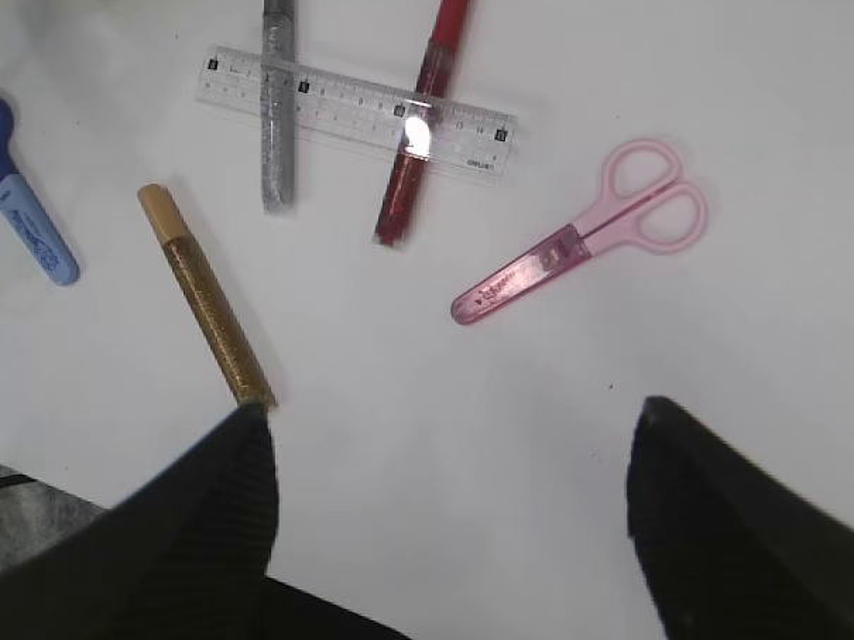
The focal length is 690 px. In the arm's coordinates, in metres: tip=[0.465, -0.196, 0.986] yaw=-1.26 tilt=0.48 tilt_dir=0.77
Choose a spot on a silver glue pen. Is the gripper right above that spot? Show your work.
Silver glue pen: at (277, 82)
Going straight down, the gripper lands at: (538, 330)
Error right in the image ≈ -0.126 m
Error up in the image ≈ 0.119 m
Image right, in the arm's axes = (cos(yaw), sin(yaw)) = (cos(-1.26), sin(-1.26)) = (0.306, -0.952)
Image up, in the arm's axes = (-sin(yaw), cos(yaw)) = (0.952, 0.306)
Move = error right · image right + error up · image up = -0.126 · (0.306, -0.952) + 0.119 · (0.952, 0.306) = (0.075, 0.156) m
Target = tip + move = (0.465, -0.196) + (0.075, 0.156) = (0.540, -0.040) m
Length of the move = √(0.075² + 0.156²) = 0.173 m
Lined up (within 0.02 m)? 0.173 ≥ 0.02, so no
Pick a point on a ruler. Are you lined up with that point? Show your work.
Ruler: at (469, 139)
Going straight down, the gripper lands at: (538, 330)
Error right in the image ≈ -0.031 m
Error up in the image ≈ 0.088 m
Image right, in the arm's axes = (cos(yaw), sin(yaw)) = (cos(-1.26), sin(-1.26)) = (0.306, -0.952)
Image up, in the arm's axes = (-sin(yaw), cos(yaw)) = (0.952, 0.306)
Move = error right · image right + error up · image up = -0.031 · (0.306, -0.952) + 0.088 · (0.952, 0.306) = (0.074, 0.056) m
Target = tip + move = (0.465, -0.196) + (0.074, 0.056) = (0.539, -0.140) m
Length of the move = √(0.074² + 0.056²) = 0.093 m
Lined up (within 0.02 m)? 0.093 ≥ 0.02, so no
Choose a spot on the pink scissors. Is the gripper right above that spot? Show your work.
Pink scissors: at (610, 223)
Going straight down, the gripper lands at: (538, 330)
Error right in the image ≈ 0.032 m
Error up in the image ≈ 0.048 m
Image right, in the arm's axes = (cos(yaw), sin(yaw)) = (cos(-1.26), sin(-1.26)) = (0.306, -0.952)
Image up, in the arm's axes = (-sin(yaw), cos(yaw)) = (0.952, 0.306)
Move = error right · image right + error up · image up = 0.032 · (0.306, -0.952) + 0.048 · (0.952, 0.306) = (0.055, -0.016) m
Target = tip + move = (0.465, -0.196) + (0.055, -0.016) = (0.520, -0.212) m
Length of the move = √(0.055² + (-0.016)²) = 0.057 m
Lined up (within 0.02 m)? 0.057 ≥ 0.02, so no
